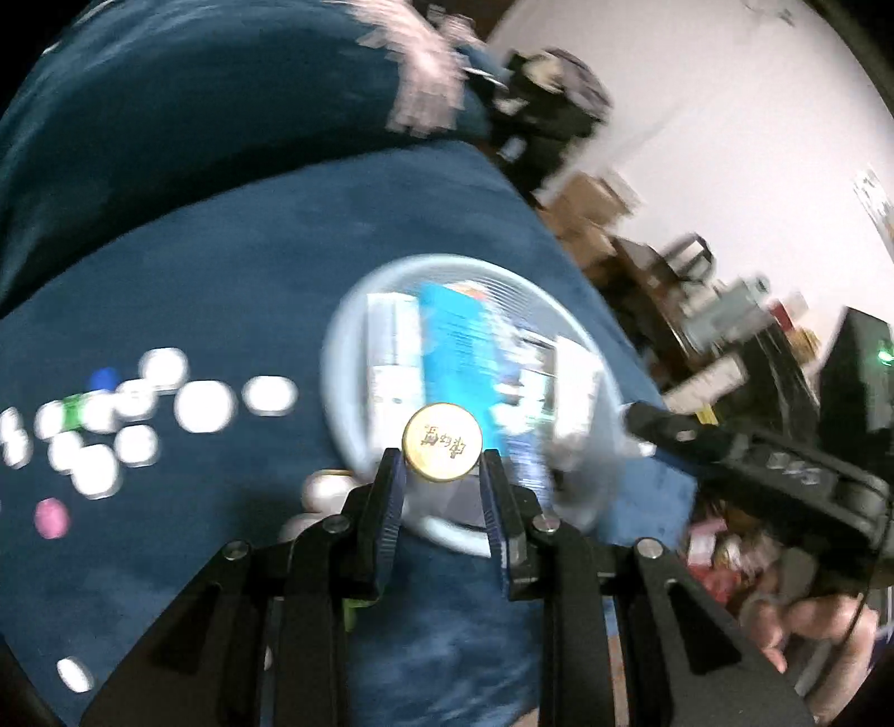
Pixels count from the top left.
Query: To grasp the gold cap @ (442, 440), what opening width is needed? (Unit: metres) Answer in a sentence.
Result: From the image, the width of the gold cap @ (442, 440) is estimated at 0.029 m.
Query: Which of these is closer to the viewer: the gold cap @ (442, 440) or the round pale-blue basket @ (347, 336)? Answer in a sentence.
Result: For the gold cap @ (442, 440) versus the round pale-blue basket @ (347, 336), closer to the camera is the gold cap.
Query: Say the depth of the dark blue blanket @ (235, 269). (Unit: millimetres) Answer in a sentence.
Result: The distance from the camera to the dark blue blanket @ (235, 269) is 286 mm.
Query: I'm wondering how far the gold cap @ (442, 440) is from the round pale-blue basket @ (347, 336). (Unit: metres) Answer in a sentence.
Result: Taking depth into account, the round pale-blue basket @ (347, 336) and the gold cap @ (442, 440) are 0.128 m apart.
